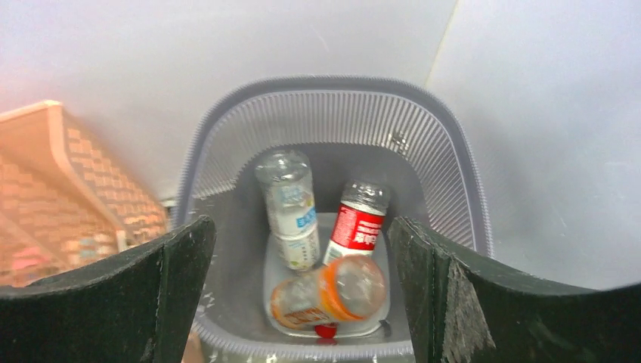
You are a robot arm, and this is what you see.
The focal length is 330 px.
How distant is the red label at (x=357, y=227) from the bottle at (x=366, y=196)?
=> From the bottle at (x=366, y=196) to the red label at (x=357, y=227) it is 1.7 in.
